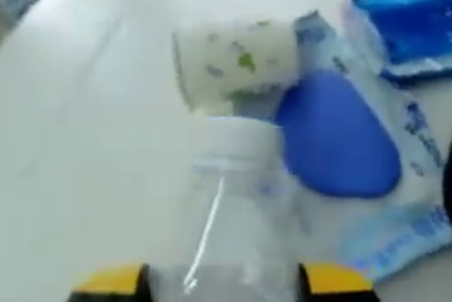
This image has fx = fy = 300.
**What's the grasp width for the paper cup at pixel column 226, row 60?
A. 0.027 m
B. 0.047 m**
B. 0.047 m

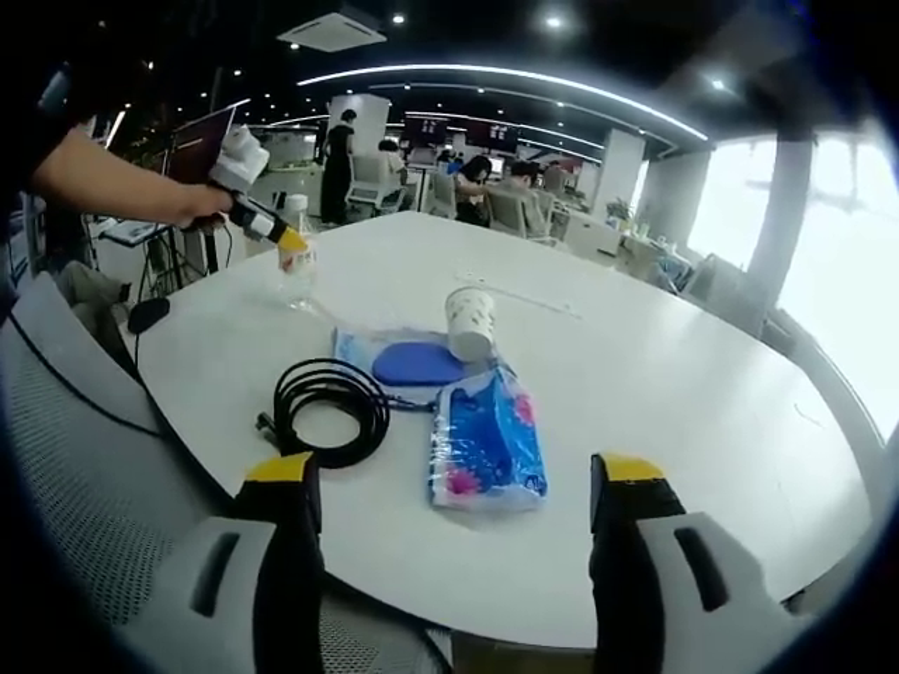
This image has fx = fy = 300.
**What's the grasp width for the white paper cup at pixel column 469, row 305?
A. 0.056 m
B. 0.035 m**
A. 0.056 m

